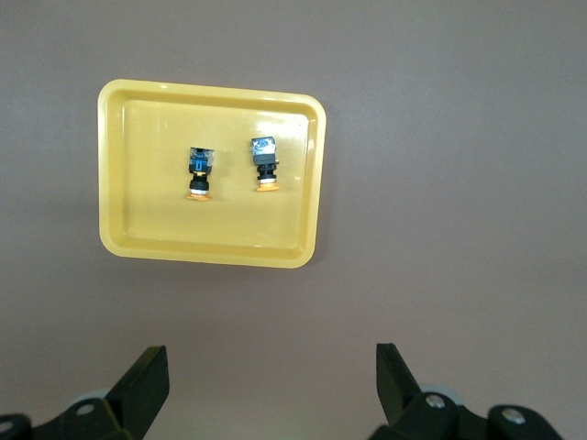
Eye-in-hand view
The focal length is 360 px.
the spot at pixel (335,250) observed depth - 57.9 centimetres
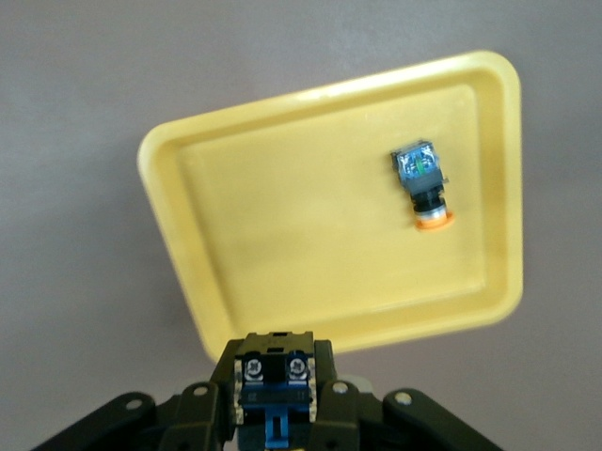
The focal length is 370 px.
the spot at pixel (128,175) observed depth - 34.8 centimetres
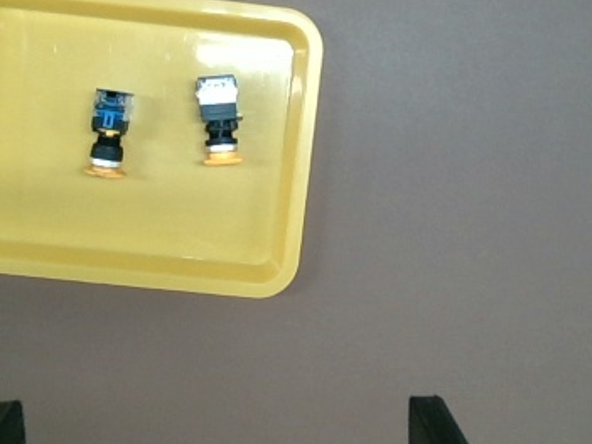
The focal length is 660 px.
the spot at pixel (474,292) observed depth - 64.7 centimetres
